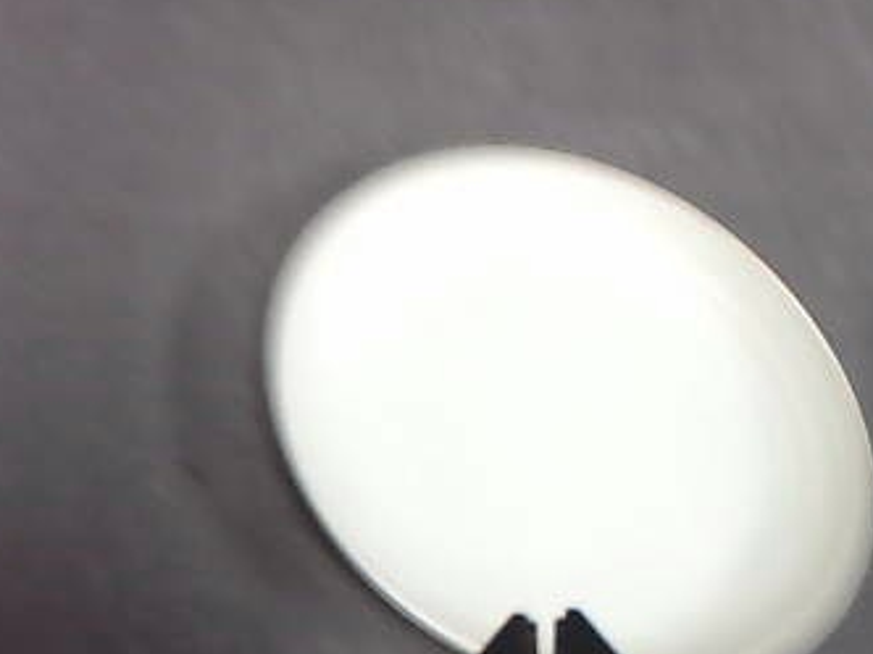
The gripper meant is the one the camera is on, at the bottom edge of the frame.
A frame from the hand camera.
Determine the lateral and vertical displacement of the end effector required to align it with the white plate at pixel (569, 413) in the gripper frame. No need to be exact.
Right by 6 mm; down by 86 mm.
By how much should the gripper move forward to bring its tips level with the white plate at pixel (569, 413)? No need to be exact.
264 mm.
